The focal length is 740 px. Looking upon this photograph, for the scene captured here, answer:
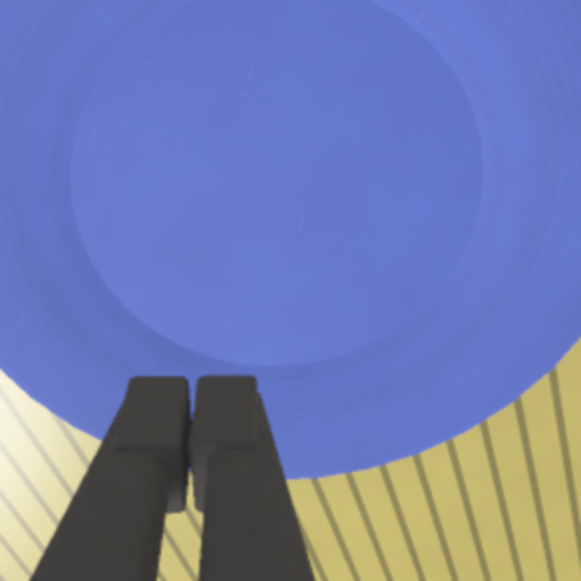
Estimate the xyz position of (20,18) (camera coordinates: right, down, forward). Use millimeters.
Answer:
(-75, -75, 204)

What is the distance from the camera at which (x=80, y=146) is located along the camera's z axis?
232 millimetres

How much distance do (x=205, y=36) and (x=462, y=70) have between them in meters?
0.076

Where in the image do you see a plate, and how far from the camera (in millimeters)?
(283, 108), 229 millimeters

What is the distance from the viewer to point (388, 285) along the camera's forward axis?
10.36 inches

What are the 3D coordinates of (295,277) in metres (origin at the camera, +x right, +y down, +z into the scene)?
(0.002, -0.004, 0.260)

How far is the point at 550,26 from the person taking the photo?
213 millimetres

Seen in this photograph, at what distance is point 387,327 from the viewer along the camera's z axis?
0.894ft

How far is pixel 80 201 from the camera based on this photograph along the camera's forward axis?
9.50 inches

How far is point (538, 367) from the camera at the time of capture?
272 mm

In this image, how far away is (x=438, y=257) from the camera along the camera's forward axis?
0.847ft

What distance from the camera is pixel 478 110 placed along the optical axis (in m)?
0.232
